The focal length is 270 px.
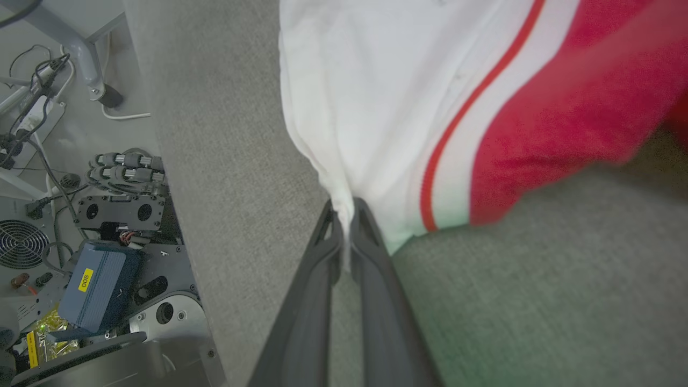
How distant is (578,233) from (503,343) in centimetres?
4.2

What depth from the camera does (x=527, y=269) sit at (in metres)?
0.082

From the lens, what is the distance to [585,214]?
80 millimetres

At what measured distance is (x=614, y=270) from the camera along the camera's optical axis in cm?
7.5

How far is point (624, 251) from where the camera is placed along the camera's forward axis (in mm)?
75

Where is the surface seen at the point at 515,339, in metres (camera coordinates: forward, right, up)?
(0.079, 0.054, -0.046)

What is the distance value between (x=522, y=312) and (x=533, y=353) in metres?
0.012

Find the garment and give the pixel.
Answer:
(430, 92)

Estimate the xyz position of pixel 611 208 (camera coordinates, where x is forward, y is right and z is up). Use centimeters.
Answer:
(7.9, 8.5, -0.6)

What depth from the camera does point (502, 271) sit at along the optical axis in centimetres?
8.4

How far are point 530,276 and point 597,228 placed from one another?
25mm

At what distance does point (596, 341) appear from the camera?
73mm

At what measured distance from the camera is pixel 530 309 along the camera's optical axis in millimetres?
79

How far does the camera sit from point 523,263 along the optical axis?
0.272ft
